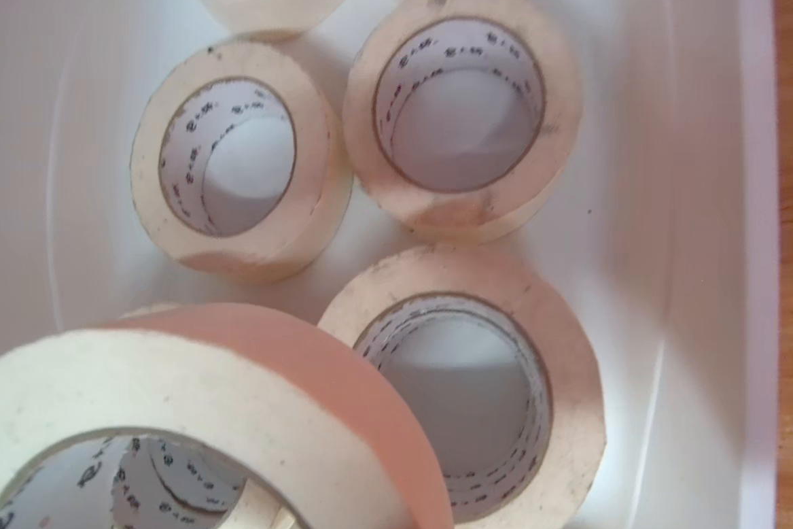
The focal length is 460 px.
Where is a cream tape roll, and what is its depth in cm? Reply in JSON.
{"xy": [460, 160], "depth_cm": 25.0}
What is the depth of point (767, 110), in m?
0.14
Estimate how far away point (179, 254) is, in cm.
24.1
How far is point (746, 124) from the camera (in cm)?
14.3
